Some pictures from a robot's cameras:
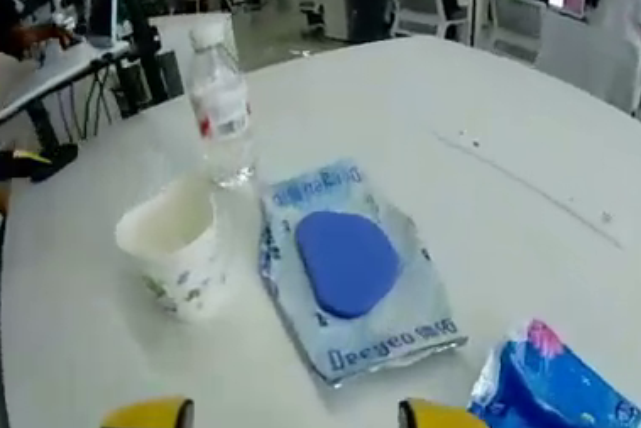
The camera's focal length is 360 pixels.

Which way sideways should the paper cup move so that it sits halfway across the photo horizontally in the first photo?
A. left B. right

B

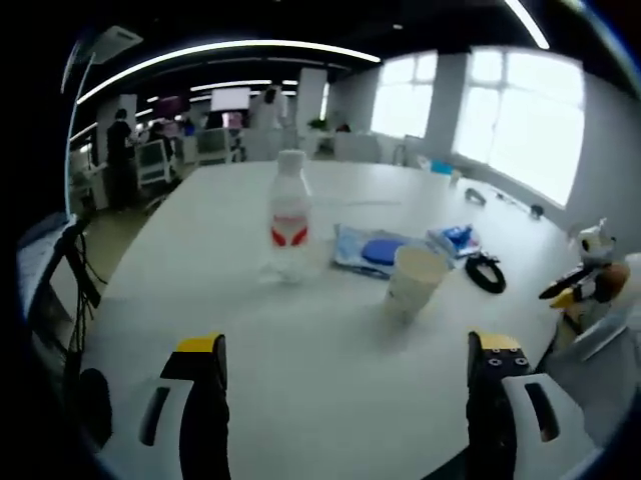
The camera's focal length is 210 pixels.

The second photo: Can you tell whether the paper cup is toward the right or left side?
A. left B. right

B

